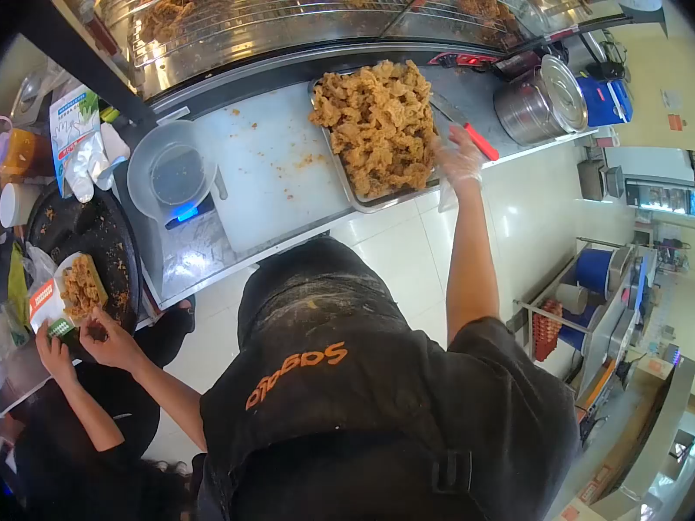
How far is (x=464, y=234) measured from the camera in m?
0.41

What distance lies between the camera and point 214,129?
416 millimetres

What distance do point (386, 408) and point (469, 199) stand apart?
1.234 feet

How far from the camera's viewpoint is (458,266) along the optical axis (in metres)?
0.41

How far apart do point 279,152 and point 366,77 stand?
0.21 m

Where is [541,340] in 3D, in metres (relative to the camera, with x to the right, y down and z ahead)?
(1.730, 0.712, 1.851)

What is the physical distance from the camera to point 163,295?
17.43 inches

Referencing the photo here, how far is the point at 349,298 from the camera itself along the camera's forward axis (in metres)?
0.39

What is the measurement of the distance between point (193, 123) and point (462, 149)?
0.50m

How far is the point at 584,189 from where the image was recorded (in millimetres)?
2259

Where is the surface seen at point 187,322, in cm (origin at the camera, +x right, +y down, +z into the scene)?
(-84.3, 31.8, 119.7)

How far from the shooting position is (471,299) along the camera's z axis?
1.257 feet

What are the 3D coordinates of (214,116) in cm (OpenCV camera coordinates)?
(-25.8, -27.6, 41.3)

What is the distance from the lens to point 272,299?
0.41 metres

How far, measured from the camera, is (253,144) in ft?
1.46
